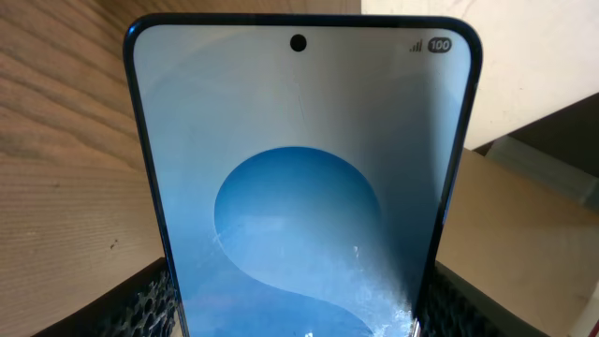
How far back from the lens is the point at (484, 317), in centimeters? 6.2
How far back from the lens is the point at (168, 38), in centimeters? 6.7
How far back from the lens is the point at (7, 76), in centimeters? 14.0
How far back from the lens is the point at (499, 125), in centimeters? 66.1
